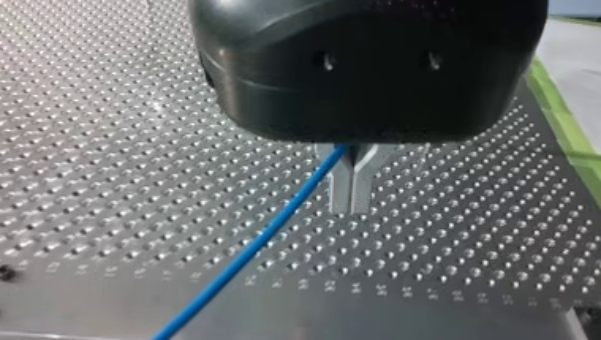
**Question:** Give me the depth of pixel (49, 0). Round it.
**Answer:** 67 cm

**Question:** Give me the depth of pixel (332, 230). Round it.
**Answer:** 40 cm

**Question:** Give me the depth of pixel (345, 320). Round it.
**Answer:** 34 cm

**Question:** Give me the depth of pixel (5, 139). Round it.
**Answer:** 45 cm

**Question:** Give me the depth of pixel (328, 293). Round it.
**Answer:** 35 cm

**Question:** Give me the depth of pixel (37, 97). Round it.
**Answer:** 50 cm

